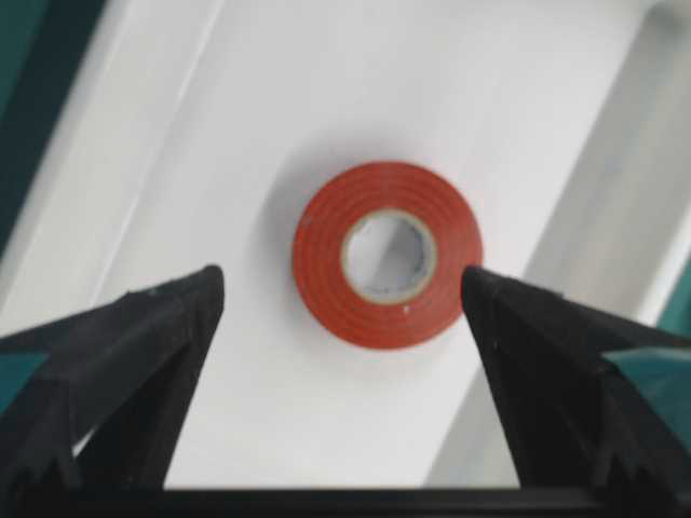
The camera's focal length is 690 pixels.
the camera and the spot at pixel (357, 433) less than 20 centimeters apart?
No.
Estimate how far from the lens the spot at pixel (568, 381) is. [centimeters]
Maybe 10.7 centimeters.
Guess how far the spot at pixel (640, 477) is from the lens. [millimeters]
88 millimeters.
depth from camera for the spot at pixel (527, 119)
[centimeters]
About 27.9 centimeters.
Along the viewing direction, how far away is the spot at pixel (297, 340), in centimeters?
About 28.2 centimeters.
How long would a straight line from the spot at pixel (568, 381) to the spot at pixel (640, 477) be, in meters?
Roughly 0.021 meters.
